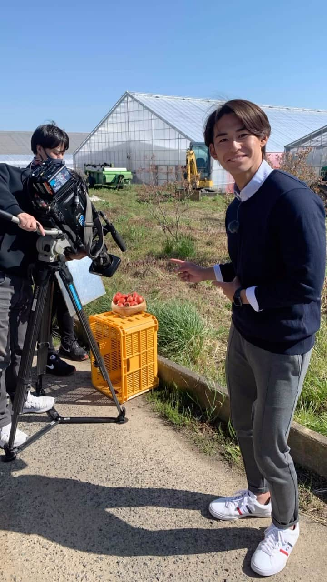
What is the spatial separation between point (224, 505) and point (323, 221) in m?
1.56

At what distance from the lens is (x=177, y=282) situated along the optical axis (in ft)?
19.5

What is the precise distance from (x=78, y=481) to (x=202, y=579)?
0.93 metres

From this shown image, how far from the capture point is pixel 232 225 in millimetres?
1778

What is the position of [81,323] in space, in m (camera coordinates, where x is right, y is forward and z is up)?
(-0.54, 2.73, -0.22)

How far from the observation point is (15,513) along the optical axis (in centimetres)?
225

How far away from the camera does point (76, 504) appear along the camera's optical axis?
2297 mm

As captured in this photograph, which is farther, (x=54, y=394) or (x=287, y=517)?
(x=54, y=394)

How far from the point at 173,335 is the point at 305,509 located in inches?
76.7

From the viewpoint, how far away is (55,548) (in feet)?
6.67

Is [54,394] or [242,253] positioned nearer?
[242,253]

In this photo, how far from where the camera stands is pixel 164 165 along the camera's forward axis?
958 inches

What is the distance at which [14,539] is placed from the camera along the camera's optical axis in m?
2.09

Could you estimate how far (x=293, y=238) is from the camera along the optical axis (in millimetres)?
1423

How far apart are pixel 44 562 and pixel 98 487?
1.68 ft

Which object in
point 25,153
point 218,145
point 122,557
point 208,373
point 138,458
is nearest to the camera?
point 218,145

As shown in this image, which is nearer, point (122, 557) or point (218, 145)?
point (218, 145)

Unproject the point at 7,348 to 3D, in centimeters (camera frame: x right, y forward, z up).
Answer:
(-97, 257, -36)

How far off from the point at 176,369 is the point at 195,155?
70.0 ft

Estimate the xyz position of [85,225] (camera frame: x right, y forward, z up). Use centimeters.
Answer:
(-47, 247, 39)

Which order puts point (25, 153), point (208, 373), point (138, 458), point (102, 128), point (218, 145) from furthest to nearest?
point (25, 153) → point (102, 128) → point (208, 373) → point (138, 458) → point (218, 145)

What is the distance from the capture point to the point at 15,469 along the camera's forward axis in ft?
8.51

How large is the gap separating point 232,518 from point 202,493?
0.25 metres
